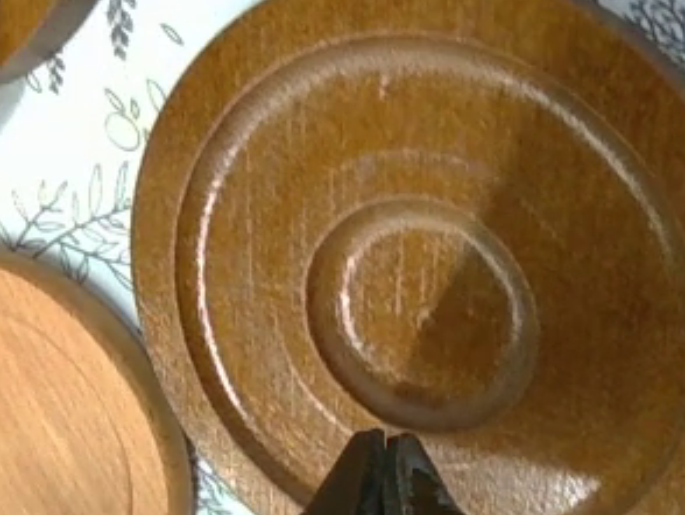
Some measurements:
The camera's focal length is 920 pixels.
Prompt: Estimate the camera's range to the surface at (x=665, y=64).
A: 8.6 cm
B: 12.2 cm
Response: B

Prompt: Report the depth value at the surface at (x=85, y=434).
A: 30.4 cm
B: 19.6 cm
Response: B

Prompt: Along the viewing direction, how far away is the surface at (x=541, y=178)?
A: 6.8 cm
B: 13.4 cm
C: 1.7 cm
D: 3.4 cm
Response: B

